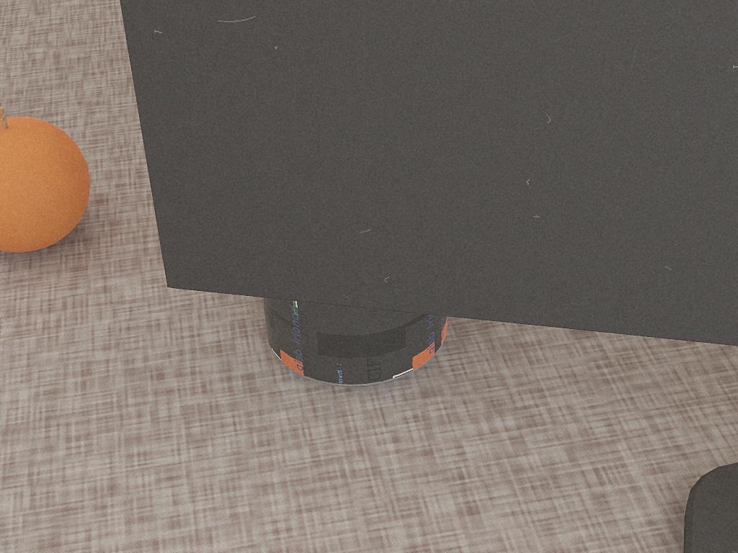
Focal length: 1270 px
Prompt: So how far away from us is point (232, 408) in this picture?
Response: approximately 49.0 cm

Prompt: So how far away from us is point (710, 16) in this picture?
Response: approximately 26.0 cm

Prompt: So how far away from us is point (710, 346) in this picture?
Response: approximately 50.8 cm

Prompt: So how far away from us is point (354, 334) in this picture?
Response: approximately 47.6 cm

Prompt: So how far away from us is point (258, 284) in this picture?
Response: approximately 32.8 cm

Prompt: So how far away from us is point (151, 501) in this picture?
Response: approximately 45.1 cm

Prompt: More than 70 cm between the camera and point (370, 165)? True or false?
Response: false

